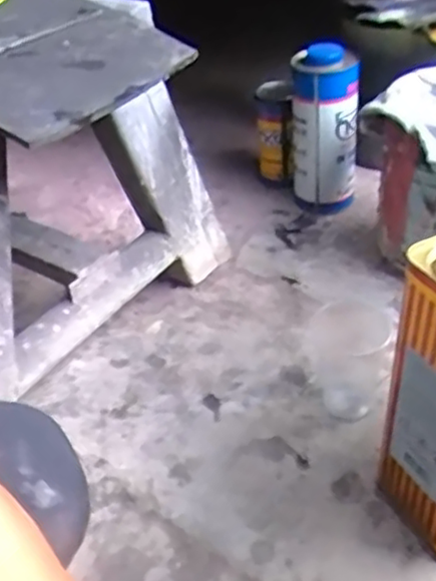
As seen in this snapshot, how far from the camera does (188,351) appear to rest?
30.67 inches

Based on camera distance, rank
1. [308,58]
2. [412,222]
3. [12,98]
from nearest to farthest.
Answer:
1. [12,98]
2. [412,222]
3. [308,58]

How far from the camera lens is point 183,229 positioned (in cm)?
82.3

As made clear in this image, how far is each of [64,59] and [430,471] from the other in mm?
432

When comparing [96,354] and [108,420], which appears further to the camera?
[96,354]

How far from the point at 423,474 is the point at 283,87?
595 mm

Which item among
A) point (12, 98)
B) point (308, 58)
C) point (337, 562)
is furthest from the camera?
point (308, 58)

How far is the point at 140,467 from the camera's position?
661 millimetres

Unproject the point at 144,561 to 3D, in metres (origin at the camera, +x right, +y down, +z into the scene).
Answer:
(-0.064, 0.237, 0.597)

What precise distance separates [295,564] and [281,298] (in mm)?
355

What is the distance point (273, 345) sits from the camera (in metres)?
0.78

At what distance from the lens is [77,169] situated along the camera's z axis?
1.09 m

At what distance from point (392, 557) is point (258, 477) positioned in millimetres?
139

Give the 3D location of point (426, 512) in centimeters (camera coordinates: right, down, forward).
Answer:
(16.5, 17.6, 54.3)

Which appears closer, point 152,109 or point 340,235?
point 152,109

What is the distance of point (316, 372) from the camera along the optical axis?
0.73 meters

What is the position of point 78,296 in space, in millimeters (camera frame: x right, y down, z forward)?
(-145, 6, 726)

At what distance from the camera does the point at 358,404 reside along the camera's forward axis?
27.14 inches

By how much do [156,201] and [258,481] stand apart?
321 millimetres

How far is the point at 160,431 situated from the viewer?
69.6cm

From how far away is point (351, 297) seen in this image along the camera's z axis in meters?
0.81

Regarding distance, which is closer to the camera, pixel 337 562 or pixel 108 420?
pixel 337 562

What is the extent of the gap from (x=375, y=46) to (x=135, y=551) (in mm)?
727
